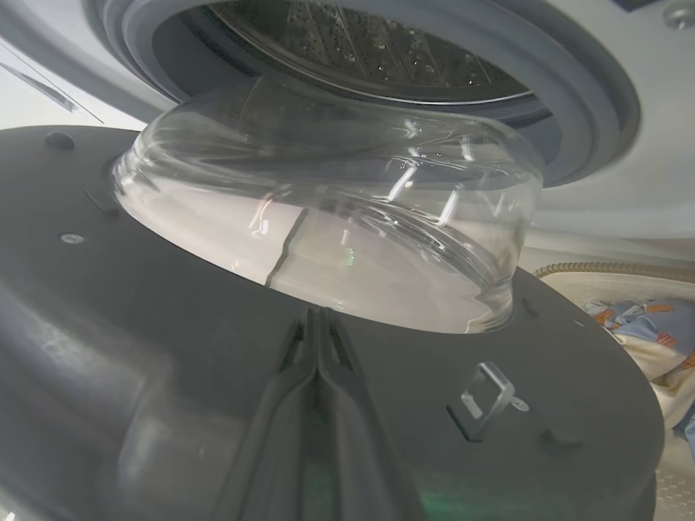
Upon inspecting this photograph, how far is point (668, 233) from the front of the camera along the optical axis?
33.5 cm

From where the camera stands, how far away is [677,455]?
0.390 meters

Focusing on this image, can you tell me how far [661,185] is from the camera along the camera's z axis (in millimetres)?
279

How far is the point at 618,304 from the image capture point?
456 mm

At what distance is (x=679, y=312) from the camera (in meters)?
0.427

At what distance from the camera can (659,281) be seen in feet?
1.358

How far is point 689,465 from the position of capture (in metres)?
0.381

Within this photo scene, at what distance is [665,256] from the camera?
0.396m

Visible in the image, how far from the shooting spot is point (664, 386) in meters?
0.396
